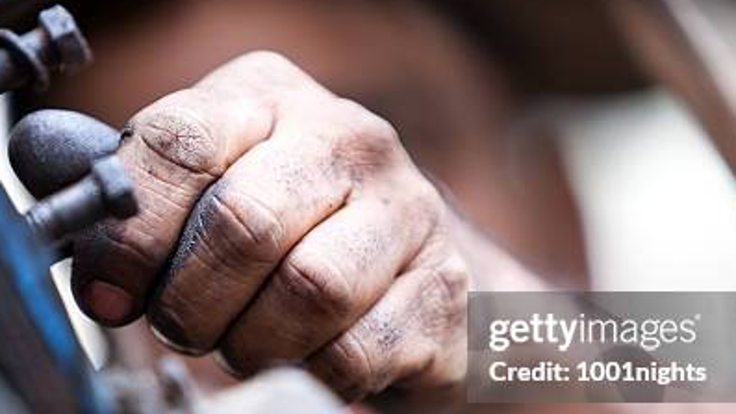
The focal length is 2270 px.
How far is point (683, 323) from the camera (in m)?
0.772
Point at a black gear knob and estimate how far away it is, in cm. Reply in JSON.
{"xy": [58, 149], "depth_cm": 55.8}
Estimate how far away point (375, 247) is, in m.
0.627
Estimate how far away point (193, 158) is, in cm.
59.5
